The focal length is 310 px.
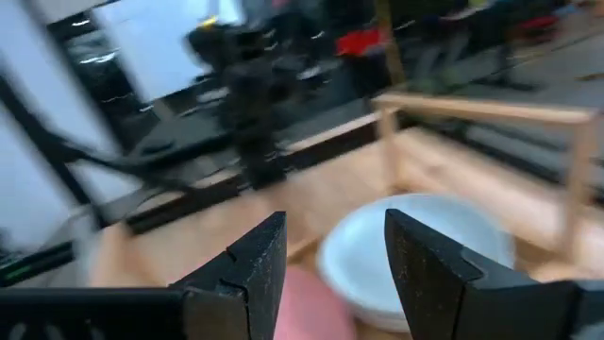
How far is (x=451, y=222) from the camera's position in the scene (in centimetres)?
38.5

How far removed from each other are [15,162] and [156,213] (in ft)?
5.325

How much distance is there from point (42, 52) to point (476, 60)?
410.6cm

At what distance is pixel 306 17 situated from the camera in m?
2.872

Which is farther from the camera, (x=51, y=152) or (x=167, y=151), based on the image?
(x=167, y=151)

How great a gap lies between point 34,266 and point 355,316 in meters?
0.711

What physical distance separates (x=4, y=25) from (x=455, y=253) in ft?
11.441

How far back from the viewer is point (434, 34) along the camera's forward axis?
2.195 m

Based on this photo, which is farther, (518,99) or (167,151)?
(518,99)

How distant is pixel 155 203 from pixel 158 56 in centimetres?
233.3

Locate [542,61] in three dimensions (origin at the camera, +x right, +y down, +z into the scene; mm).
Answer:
(2416, -1122, 3155)

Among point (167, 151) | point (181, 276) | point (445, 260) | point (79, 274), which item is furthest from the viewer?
point (167, 151)

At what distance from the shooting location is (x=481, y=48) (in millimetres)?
3331

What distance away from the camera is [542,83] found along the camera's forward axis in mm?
2706

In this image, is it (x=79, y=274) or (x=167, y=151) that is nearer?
(x=79, y=274)

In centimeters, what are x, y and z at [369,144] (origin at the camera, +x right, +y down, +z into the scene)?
(14.2, -6.1, 71.7)

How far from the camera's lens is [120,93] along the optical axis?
107.14 inches

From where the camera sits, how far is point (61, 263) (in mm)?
647

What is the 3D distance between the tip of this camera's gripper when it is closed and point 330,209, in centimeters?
42.3

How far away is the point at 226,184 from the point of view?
0.706m

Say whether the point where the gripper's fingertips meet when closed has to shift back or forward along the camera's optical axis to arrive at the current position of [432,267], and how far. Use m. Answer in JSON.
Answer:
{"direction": "back", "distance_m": 0.037}

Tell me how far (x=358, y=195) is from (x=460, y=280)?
0.482 metres

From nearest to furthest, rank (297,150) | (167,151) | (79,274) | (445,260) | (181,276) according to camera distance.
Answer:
(445,260) → (181,276) → (79,274) → (297,150) → (167,151)

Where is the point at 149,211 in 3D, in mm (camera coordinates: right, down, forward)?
(-365, 93, 705)

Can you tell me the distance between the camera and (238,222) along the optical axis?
1.903 ft

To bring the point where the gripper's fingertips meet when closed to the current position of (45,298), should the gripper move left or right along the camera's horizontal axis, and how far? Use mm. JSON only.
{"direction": "left", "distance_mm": 41}

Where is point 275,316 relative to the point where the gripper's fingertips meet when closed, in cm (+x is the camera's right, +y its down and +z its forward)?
(-2.0, 2.3, -2.2)
